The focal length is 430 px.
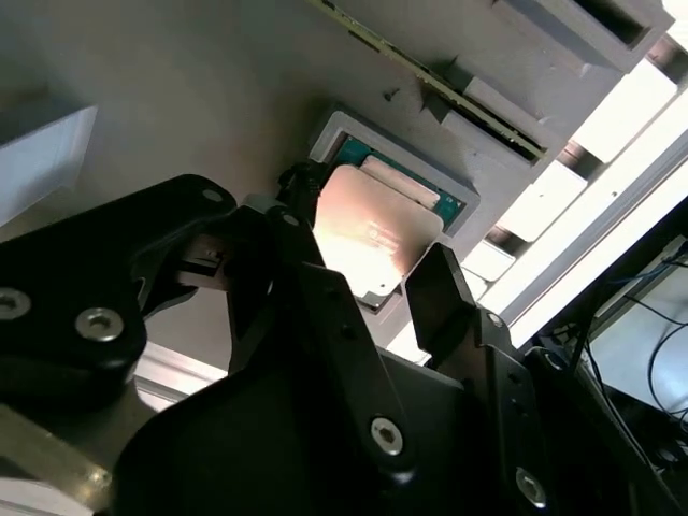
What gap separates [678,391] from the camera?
1.28m

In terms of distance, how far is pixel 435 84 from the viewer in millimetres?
115

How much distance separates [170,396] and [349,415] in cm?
18.9

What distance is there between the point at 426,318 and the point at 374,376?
67mm

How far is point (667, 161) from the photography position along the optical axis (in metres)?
0.15

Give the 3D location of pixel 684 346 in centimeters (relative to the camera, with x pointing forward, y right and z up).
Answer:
(116.9, 94.9, -25.6)

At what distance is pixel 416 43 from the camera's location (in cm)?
12.8

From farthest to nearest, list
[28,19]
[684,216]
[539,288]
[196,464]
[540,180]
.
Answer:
[684,216], [539,288], [540,180], [28,19], [196,464]

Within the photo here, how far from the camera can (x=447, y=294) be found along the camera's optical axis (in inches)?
5.15

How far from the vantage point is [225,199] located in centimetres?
10.8

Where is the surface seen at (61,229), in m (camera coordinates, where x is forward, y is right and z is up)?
(0.080, -0.053, 0.005)

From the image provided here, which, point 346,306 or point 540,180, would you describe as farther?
point 540,180

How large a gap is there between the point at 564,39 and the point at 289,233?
9.4 cm

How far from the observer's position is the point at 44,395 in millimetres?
61

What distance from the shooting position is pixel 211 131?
14.3cm

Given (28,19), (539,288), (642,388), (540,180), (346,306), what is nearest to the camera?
(346,306)

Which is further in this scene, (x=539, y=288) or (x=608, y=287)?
(x=608, y=287)

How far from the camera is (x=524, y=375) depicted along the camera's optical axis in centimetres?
9.6

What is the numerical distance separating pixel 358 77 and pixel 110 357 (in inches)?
4.24

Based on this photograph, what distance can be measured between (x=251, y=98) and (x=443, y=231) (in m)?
0.08

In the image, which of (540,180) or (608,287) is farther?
(608,287)

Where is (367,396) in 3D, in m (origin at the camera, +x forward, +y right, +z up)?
(0.070, 0.004, -0.023)

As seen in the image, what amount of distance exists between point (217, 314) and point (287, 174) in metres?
0.07
